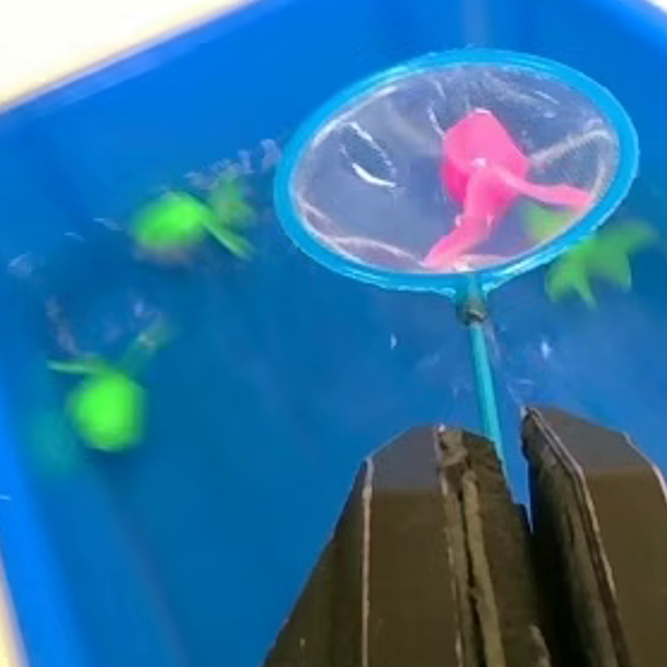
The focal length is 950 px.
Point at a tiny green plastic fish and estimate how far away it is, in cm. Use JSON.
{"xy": [176, 221], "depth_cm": 30.4}
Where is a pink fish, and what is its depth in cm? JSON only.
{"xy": [485, 166], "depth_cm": 18.9}
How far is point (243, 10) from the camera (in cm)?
28.8
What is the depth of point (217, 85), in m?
0.295
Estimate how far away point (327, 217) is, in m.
0.192
